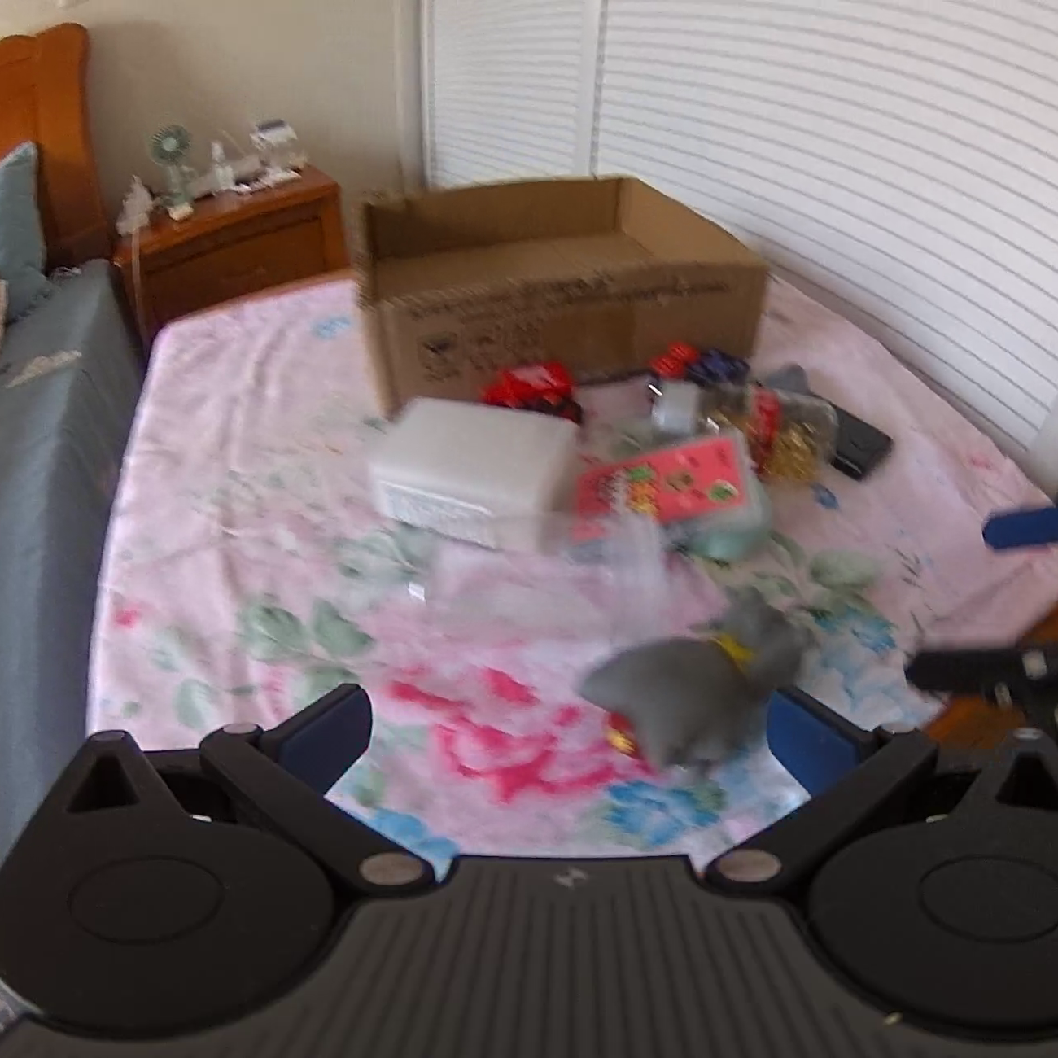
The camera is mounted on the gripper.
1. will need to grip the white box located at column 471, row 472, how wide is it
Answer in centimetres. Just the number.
9.1
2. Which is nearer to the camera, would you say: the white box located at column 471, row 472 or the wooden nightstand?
white box
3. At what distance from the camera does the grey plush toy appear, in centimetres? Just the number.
18.4
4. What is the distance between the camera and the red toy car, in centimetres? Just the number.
31.4
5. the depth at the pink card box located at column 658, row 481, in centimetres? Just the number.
27.1
